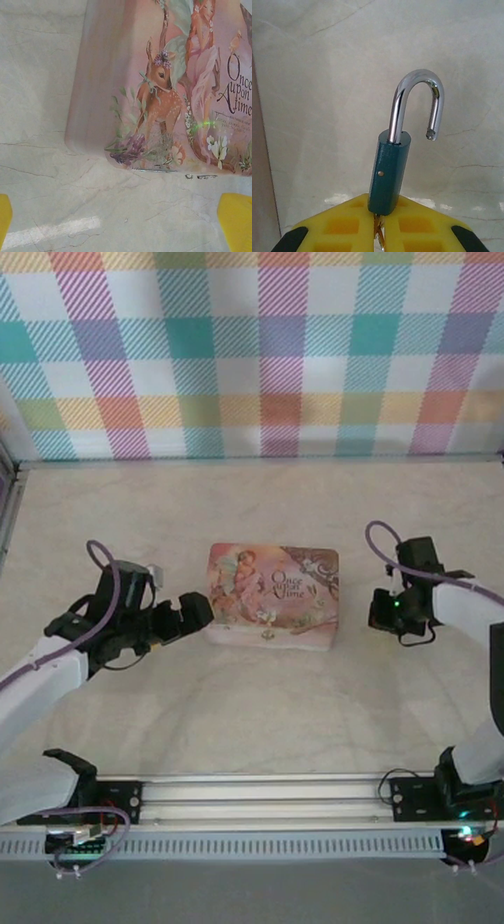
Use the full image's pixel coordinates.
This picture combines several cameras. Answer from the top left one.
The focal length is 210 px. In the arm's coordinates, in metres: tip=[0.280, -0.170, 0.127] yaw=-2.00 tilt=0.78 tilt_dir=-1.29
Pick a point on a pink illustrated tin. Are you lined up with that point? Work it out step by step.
Pink illustrated tin: at (173, 88)
Spot straight below the gripper: (38, 169)
Error right in the picture: about 0.072 m
Error up in the picture: about 0.064 m
Picture right, in the arm's axes = (cos(yaw), sin(yaw)) = (cos(-2.00), sin(-2.00)) = (-0.416, -0.909)
Picture up, in the arm's axes = (-sin(yaw), cos(yaw)) = (0.909, -0.416)
Move = error right * picture right + error up * picture up = 0.072 * (-0.416, -0.909) + 0.064 * (0.909, -0.416) = (0.028, -0.092) m
Goal = tip + move = (0.280, -0.170) + (0.028, -0.092) = (0.308, -0.262) m
Length of the move = sqrt(0.028^2 + (-0.092)^2) = 0.096 m
Lined up (within 0.02 m)? 0.096 >= 0.02, so no
